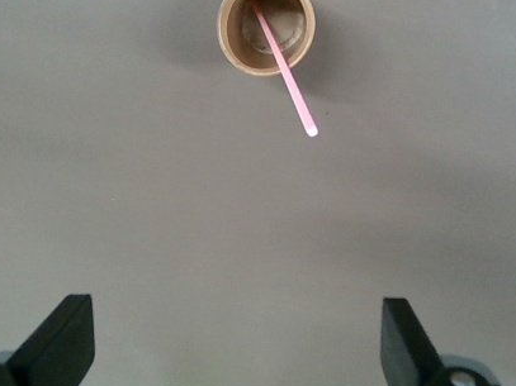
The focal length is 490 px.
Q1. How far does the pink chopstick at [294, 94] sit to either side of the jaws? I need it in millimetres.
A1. 29mm right.

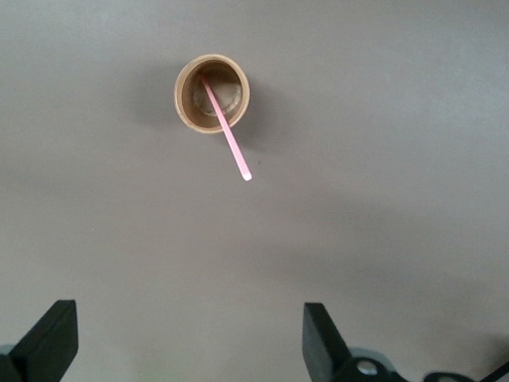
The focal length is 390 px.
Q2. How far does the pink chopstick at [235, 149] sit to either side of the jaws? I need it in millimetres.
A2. 29mm right.

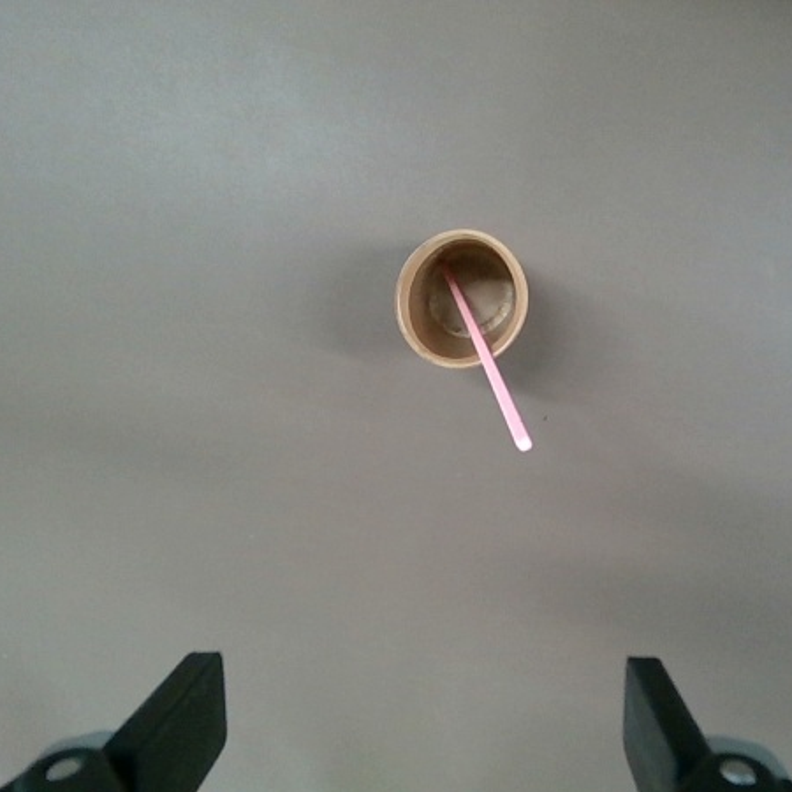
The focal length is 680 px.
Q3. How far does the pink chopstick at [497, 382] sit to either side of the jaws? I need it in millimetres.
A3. 25mm right.

